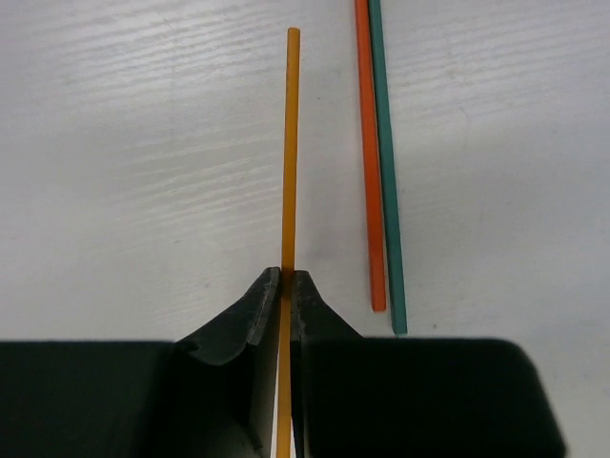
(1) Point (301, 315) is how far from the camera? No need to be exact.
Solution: 0.09 m.
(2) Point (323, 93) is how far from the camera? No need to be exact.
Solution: 0.16 m.
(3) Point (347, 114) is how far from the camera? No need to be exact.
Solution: 0.16 m.
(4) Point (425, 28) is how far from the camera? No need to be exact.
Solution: 0.15 m.
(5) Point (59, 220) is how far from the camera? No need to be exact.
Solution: 0.17 m.
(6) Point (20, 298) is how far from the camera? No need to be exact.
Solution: 0.18 m.
